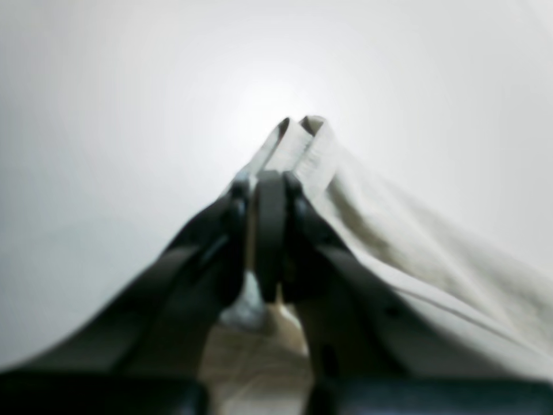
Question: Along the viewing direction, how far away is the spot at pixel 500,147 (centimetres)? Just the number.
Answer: 23.3

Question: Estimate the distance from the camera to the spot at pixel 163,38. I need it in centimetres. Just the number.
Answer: 18.4

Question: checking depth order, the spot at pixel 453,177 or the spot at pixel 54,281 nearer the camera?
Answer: spot at pixel 54,281

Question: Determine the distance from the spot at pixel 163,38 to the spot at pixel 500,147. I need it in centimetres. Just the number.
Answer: 24.0

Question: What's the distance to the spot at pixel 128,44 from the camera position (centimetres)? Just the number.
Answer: 17.8

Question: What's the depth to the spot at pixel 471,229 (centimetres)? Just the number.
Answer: 21.2

